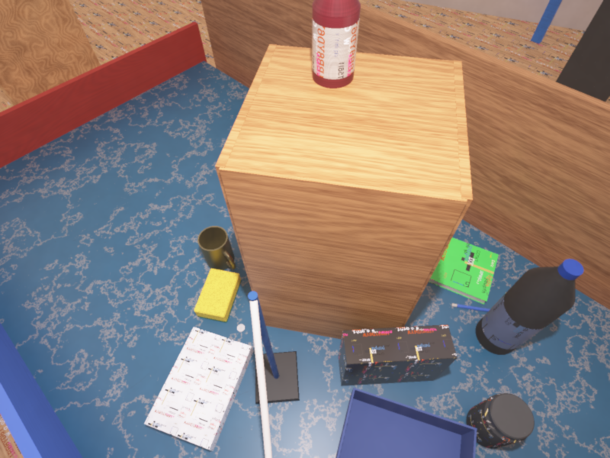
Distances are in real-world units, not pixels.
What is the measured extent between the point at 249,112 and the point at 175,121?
0.882 meters

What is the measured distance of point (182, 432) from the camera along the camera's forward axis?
72.3 centimetres

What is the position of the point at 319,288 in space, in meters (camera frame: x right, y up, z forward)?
(0.026, -0.105, 0.670)

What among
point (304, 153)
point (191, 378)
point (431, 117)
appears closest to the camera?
point (304, 153)

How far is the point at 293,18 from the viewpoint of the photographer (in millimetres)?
1108

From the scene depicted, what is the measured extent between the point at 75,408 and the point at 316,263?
60.8 centimetres

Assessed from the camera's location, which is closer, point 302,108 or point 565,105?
point 302,108

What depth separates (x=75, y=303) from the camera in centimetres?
91.7

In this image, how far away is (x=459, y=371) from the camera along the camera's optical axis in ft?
2.665

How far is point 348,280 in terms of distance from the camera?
0.625 metres

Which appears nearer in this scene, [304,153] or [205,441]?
[304,153]

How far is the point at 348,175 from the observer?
45.0 centimetres

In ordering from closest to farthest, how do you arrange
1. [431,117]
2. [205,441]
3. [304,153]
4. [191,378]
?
[304,153] → [431,117] → [205,441] → [191,378]

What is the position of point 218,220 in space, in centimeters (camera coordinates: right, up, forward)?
(-23.9, 2.2, 105.2)

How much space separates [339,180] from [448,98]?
0.219 metres

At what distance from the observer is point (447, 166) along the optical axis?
45.5 centimetres

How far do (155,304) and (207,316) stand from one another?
138mm

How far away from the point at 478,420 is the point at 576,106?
24.39 inches

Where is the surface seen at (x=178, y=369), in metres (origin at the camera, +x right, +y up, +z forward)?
(-0.262, -0.290, 0.790)

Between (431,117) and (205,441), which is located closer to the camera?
(431,117)

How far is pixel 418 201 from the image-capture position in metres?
0.438

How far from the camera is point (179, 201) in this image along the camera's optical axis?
109.5 cm

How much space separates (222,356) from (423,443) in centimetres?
43.4
